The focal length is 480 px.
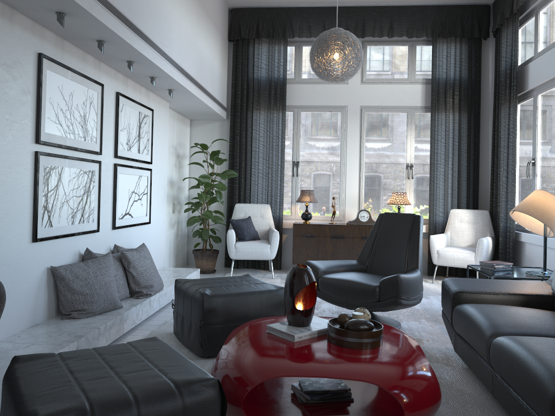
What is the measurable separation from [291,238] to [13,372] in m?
4.69

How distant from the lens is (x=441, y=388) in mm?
2360

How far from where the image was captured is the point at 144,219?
14.5 feet

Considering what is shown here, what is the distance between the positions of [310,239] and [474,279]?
269 cm

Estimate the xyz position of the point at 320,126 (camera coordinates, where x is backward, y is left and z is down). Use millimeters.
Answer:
(-6115, -549, -793)

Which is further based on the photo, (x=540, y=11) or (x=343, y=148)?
(x=343, y=148)

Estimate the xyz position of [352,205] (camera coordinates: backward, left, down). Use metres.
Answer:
(-6.04, -0.94, 0.21)

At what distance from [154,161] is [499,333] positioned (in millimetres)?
3465

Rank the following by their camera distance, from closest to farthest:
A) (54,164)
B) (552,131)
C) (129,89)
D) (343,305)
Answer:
(54,164), (343,305), (129,89), (552,131)

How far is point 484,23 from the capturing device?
578 centimetres

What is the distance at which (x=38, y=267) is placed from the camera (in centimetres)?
281

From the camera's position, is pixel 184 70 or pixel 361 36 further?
pixel 361 36

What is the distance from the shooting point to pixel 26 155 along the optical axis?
2.67m

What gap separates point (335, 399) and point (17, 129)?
2131mm

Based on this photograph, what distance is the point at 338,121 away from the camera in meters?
6.09

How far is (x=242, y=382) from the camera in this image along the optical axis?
5.95 feet

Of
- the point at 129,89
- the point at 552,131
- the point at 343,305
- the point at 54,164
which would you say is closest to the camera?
the point at 54,164

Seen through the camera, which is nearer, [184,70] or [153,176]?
[184,70]

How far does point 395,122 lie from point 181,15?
304 cm

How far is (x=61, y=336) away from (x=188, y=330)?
69cm

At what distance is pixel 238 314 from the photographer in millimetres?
2790

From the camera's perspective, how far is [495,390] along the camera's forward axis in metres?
2.14

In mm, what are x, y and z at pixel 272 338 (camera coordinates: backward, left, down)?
(-2129, 23, 663)
